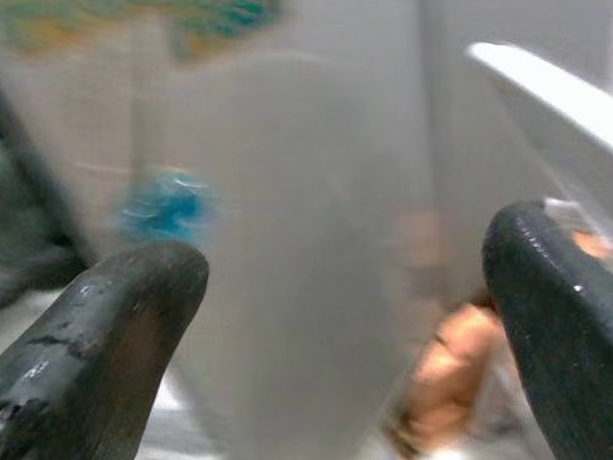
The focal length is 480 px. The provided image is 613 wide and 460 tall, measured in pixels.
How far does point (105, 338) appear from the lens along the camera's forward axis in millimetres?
65

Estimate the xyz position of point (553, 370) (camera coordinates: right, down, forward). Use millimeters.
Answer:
(40, 23, 77)

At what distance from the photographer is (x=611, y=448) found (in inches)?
2.55

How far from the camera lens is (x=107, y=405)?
2.62 inches

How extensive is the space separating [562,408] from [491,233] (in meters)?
0.038

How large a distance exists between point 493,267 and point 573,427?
1.34 inches

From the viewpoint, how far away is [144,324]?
76mm

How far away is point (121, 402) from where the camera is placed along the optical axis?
7.0cm

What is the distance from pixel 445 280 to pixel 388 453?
0.352 meters

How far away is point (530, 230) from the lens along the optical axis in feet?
0.281

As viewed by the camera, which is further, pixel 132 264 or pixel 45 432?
pixel 132 264

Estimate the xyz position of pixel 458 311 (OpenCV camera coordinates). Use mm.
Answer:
(260, 140, 814)

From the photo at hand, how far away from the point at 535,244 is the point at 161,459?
1076mm

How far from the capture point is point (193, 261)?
0.098m

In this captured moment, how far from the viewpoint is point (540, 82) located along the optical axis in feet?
0.935

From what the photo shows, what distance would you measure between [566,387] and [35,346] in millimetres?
77

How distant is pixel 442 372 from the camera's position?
786 millimetres

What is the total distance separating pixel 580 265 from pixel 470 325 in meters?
0.814

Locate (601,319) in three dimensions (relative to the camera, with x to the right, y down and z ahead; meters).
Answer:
(0.040, 0.012, 0.065)

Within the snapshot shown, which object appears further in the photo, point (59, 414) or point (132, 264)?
point (132, 264)
